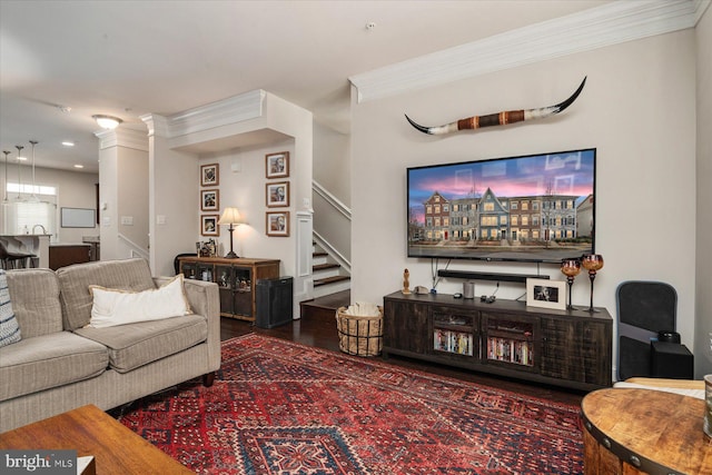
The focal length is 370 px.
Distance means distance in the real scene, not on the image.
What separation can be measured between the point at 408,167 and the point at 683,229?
6.70 feet

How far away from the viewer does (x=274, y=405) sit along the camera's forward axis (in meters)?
2.25

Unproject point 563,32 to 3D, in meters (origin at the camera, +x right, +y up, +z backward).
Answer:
(1.54, 1.52, -2.74)

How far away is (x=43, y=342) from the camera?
6.59 feet

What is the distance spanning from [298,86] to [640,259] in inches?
134

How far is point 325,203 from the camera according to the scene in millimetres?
5949

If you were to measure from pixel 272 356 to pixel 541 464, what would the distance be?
2.14 metres

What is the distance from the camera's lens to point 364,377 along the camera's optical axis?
2705mm

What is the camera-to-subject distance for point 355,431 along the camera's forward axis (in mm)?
1973

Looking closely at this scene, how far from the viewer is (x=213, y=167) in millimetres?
5398

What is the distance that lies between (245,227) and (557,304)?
3.90 m

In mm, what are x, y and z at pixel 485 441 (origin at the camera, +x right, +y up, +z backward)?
(664, -1043, -1884)

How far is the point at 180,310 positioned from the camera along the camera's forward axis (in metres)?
2.52

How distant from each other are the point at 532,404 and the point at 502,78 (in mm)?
2469

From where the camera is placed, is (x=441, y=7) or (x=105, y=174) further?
(x=105, y=174)

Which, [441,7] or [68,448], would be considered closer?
[68,448]

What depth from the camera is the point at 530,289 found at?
8.98 ft

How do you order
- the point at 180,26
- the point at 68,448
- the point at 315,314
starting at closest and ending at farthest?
the point at 68,448
the point at 180,26
the point at 315,314

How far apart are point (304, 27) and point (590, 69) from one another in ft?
7.06

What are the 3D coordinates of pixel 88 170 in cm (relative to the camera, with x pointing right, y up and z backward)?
(-642, 160, -882)

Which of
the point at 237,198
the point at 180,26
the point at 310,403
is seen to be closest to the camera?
the point at 310,403

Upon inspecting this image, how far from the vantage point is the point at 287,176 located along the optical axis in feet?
15.1

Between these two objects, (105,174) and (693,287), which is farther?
(105,174)
